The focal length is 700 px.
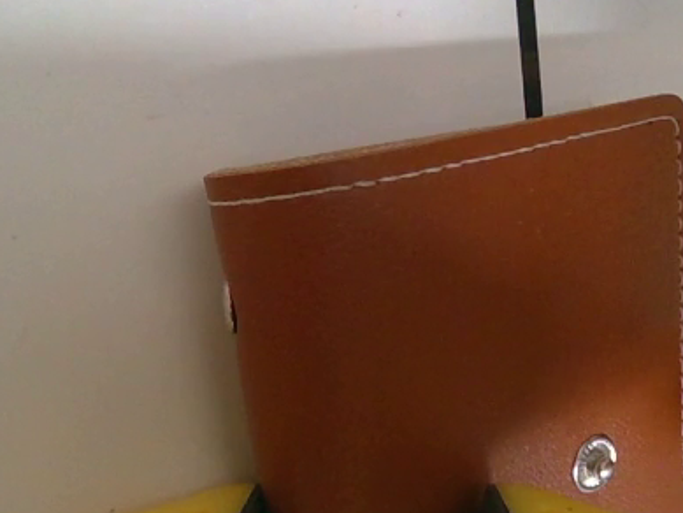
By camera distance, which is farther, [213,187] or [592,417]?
[592,417]

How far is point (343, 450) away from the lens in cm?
8.1

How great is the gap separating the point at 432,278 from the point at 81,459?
4.7cm

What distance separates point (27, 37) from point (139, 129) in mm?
15

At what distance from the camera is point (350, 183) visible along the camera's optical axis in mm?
77

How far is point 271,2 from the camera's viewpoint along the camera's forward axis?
0.287 feet

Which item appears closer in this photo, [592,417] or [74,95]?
[74,95]

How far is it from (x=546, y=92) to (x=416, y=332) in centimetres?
5.2

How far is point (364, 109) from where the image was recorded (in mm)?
96

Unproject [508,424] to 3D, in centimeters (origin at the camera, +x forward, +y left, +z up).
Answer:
(9.2, -2.2, -2.3)

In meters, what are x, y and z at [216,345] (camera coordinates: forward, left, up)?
(0.089, 0.016, -0.011)

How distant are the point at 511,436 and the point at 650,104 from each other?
52 millimetres

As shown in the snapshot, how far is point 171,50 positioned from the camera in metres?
0.08

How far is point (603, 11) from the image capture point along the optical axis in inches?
4.61

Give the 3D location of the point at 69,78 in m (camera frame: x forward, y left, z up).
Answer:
(0.077, 0.030, 0.020)

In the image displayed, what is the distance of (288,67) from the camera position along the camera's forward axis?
0.294 feet

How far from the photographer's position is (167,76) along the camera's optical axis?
0.08m

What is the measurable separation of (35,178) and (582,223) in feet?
0.23

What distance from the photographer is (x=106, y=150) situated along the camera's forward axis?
0.262 feet
